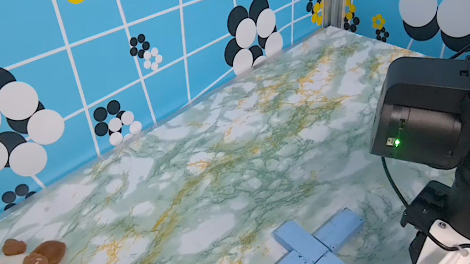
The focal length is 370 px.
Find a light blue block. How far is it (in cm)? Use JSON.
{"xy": [292, 236], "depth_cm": 45.5}
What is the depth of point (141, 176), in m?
0.591
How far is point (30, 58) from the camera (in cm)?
54.3
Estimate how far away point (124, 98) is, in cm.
67.0
